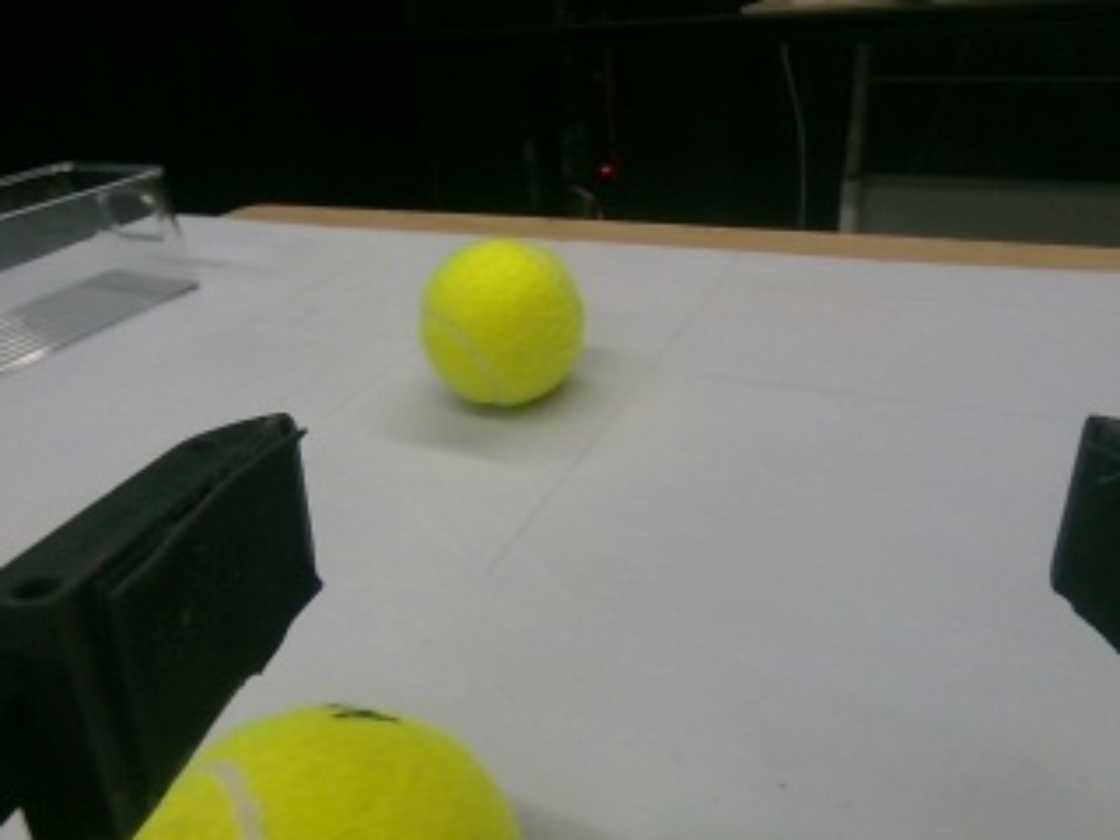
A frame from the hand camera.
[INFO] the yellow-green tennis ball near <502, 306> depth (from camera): 0.279 meters.
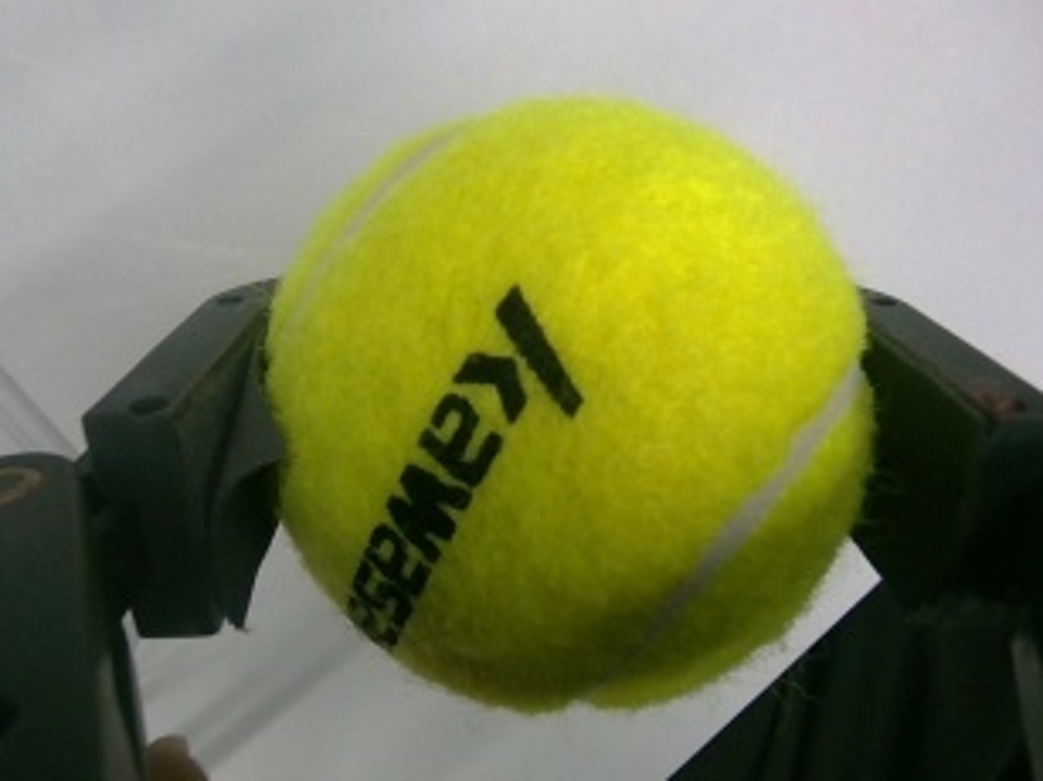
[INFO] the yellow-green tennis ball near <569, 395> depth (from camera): 0.064 meters.
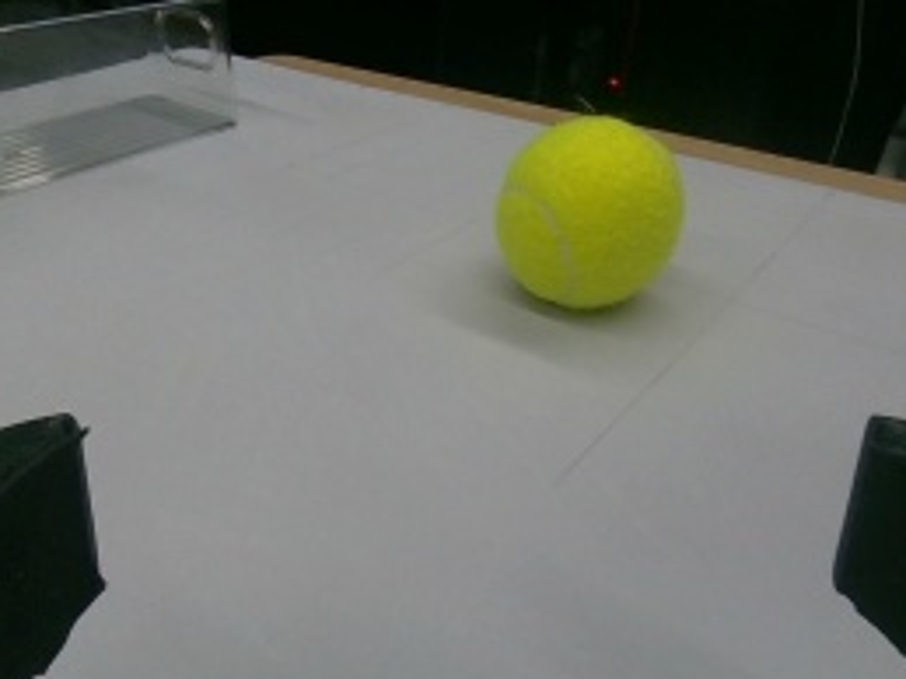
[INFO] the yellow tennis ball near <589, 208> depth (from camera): 0.245 meters.
